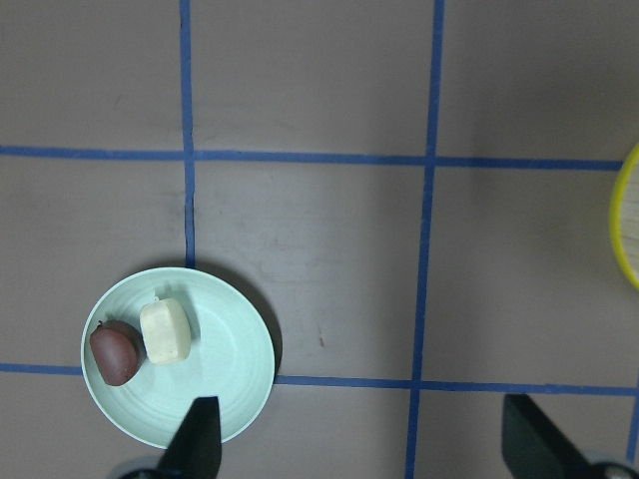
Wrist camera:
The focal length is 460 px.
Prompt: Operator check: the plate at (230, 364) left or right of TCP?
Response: Left, no doubt.

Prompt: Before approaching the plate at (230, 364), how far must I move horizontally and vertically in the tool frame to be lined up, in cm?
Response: It's 11.2 centimeters to the left and 11.1 centimeters down in the gripper's frame.

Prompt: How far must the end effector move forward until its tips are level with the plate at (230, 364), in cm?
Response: Close to 32.8 centimeters.

